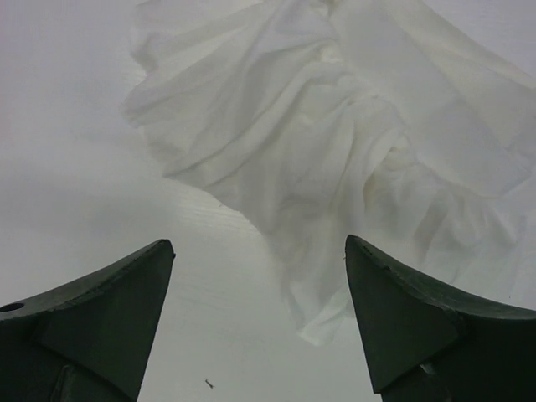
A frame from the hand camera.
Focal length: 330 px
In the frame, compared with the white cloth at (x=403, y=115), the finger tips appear lower.
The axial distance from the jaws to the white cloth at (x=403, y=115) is 4.9 in.
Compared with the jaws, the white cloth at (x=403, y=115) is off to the right.
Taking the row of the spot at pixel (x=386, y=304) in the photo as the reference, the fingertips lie above it.
